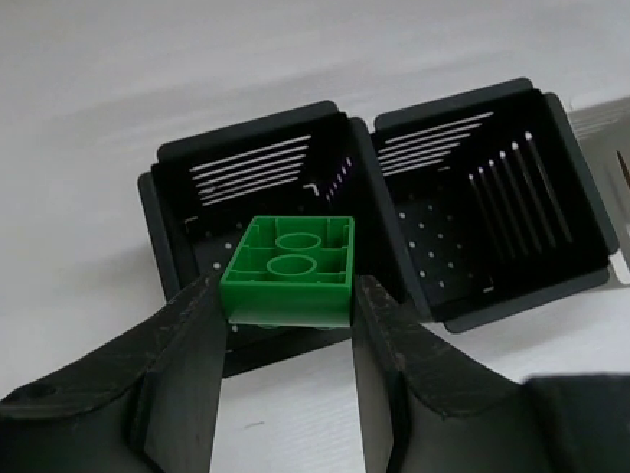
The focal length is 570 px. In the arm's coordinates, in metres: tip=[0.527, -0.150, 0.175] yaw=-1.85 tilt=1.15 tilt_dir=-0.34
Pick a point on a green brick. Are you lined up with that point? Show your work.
Green brick: at (287, 276)
Spot straight below the gripper: (287, 284)
Error right in the picture ≈ -0.001 m
Error up in the picture ≈ 0.001 m
Picture right, in the arm's axes = (cos(yaw), sin(yaw)) = (cos(-1.85), sin(-1.85)) = (-0.276, -0.961)
Picture up, in the arm's axes = (-sin(yaw), cos(yaw)) = (0.961, -0.276)
Move = error right × picture right + error up × picture up = -0.001 × (-0.276, -0.961) + 0.001 × (0.961, -0.276) = (0.001, 0.001) m
Goal = tip + move = (0.527, -0.150) + (0.001, 0.001) = (0.528, -0.149) m
Distance to move = √(0.001² + 0.001²) = 0.001 m
Lined up (within 0.02 m)? 0.001 < 0.02, so yes
